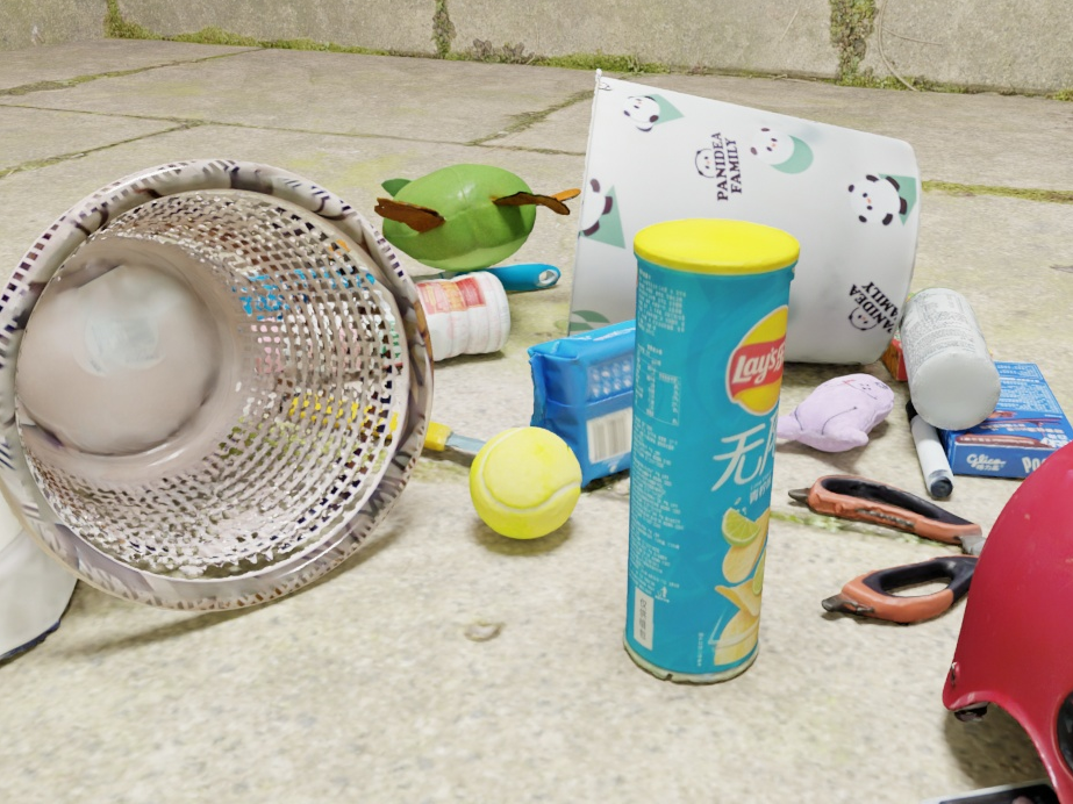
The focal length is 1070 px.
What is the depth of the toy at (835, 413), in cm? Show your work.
Edge pixels: (777, 437), (893, 393)
Actual span: about 8.7 cm
Apparent span = sqrt((893 - 777)^2 + (437 - 393)^2) = 124 px
Distance = focal length * actual span / apparent span = 1070 * 8.7 / 124 = 75.1 cm
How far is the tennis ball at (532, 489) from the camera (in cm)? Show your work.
Edge pixels: (469, 482), (581, 482)
Actual span: about 6.5 cm
Apparent span = 581 - 469 = 112 px
Distance = focal length * actual span / apparent span = 1070 * 6.5 / 112 = 62.1 cm
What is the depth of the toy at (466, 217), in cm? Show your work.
Edge pixels: (376, 210), (568, 210)
Actual span: about 16.4 cm
Apparent span = 568 - 376 = 192 px
Distance = focal length * actual span / apparent span = 1070 * 16.4 / 192 = 91.4 cm
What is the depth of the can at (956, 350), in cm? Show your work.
Edge pixels: (922, 290), (969, 428)
Actual span: about 10.5 cm
Apparent span = sqrt((969 - 922)^2 + (428 - 290)^2) = 146 px
Distance = focal length * actual span / apparent span = 1070 * 10.5 / 146 = 77.0 cm
